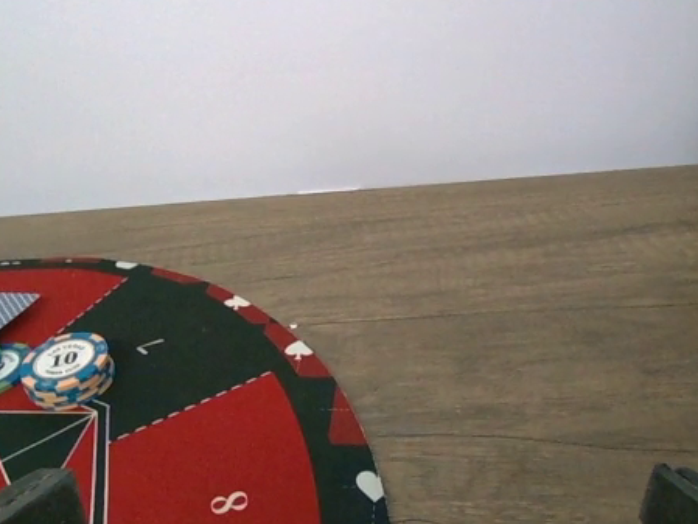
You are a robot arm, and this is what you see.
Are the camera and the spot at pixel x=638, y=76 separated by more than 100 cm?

No

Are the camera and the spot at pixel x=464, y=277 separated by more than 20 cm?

Yes

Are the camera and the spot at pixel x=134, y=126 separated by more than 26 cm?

Yes

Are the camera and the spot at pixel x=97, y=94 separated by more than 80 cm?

No

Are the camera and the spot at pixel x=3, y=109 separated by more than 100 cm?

No

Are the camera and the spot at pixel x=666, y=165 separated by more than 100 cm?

No

